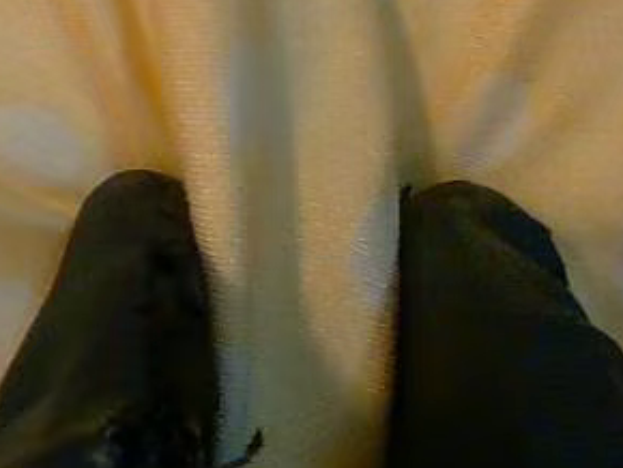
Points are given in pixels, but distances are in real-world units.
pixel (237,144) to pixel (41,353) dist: 2.7 centimetres
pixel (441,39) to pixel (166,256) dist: 4.0 centimetres
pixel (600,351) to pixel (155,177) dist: 4.4 centimetres
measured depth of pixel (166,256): 7.8 centimetres
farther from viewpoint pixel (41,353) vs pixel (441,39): Pixel (441,39)
